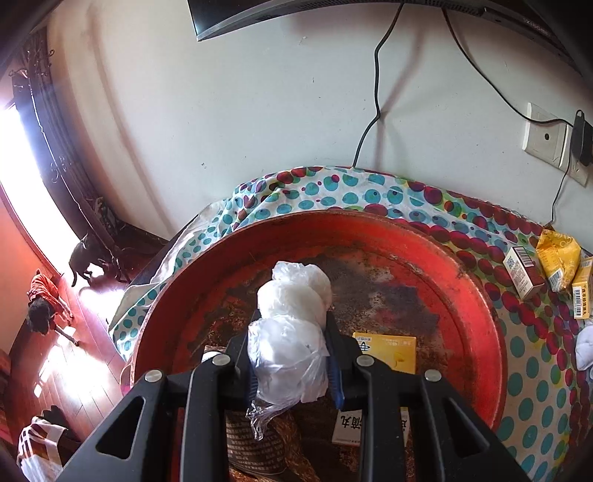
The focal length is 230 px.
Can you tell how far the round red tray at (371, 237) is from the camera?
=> 253 mm
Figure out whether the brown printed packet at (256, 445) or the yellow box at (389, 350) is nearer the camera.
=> The brown printed packet
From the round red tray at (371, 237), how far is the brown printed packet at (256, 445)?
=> 231 mm
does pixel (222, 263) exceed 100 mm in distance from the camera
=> Yes
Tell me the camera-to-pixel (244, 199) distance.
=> 440 mm
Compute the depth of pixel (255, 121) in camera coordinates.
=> 419 mm
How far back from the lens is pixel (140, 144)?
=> 685 mm
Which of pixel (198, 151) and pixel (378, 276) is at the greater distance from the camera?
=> Pixel (198, 151)
